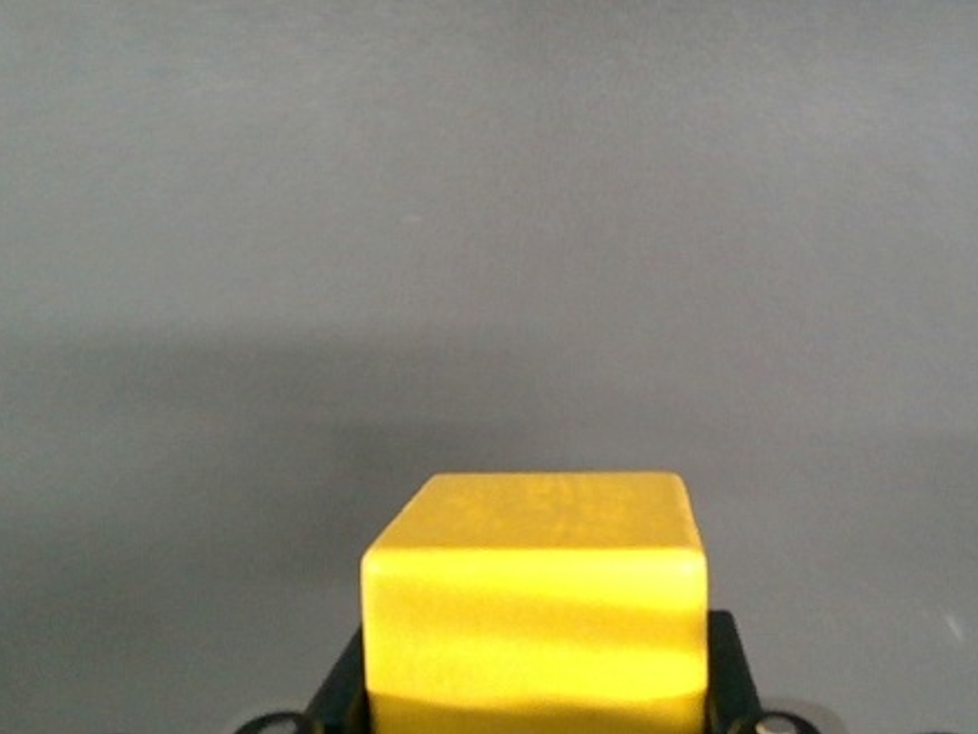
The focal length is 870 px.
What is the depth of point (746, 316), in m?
0.346
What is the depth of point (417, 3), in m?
0.322
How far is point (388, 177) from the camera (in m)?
0.335
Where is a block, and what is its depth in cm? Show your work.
Location: (533, 603)
Endpoints: (368, 674), (706, 670)
Size in pixels = √((706 − 368)² + (674 − 670)²) = 338 px
Actual size ≈ 4.8 cm
Distance from the camera = focal length × actual size ÷ size in pixels = 870 × 4.8 ÷ 338 = 12.4 cm
